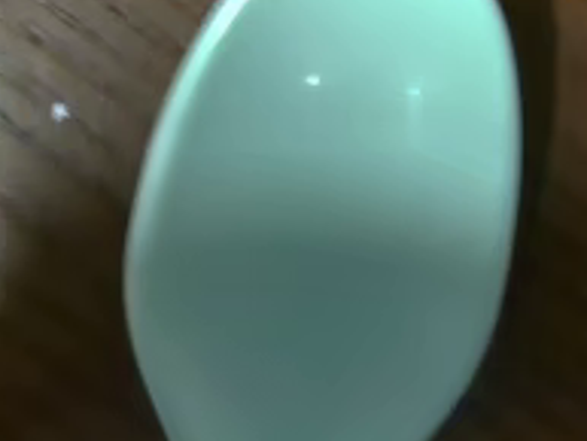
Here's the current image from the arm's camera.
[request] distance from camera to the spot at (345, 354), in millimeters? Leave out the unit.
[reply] 88
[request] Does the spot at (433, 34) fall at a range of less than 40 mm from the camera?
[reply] No.
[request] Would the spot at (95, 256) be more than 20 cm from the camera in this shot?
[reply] No.
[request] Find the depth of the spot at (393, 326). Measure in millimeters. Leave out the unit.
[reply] 88
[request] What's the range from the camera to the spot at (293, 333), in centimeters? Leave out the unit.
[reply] 8.8
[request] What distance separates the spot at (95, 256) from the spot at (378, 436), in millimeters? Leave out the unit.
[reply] 32
